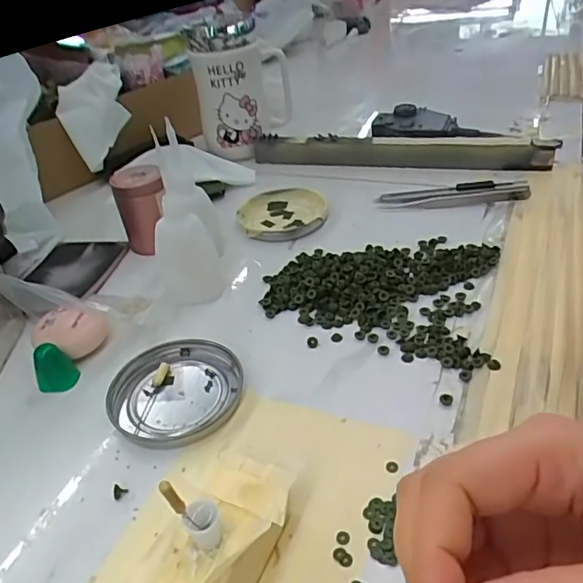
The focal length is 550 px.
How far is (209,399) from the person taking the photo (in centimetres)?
32.5

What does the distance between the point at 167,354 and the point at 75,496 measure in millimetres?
104

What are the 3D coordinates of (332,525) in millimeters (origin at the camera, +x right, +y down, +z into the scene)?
(19, 109, 254)

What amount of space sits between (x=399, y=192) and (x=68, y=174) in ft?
1.149

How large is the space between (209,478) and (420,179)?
0.376m

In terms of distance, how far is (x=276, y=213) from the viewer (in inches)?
19.86

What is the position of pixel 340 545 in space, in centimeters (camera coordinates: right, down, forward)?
(2.2, 11.4, 24.6)

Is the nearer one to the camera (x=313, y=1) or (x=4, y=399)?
(x=4, y=399)

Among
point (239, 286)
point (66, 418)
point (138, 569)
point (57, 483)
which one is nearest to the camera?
point (138, 569)

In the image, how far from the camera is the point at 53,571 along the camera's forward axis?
0.250m

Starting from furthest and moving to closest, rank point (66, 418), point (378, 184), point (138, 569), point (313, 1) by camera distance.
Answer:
point (313, 1), point (378, 184), point (66, 418), point (138, 569)

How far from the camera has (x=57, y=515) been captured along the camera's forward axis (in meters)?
0.274

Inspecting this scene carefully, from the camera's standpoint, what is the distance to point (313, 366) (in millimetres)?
341

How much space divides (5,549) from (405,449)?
20.2 centimetres

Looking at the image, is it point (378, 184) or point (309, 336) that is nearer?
point (309, 336)

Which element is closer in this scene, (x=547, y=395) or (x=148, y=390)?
(x=547, y=395)

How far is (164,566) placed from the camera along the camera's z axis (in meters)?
0.212

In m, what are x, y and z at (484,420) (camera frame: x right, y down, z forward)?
(0.102, 0.068, 0.289)

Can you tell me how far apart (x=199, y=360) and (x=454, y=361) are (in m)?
0.158

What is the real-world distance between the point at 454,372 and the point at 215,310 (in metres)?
0.172

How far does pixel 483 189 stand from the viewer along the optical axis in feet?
1.559

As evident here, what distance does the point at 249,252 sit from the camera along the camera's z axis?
17.59 inches

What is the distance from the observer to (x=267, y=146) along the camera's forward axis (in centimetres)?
59.1
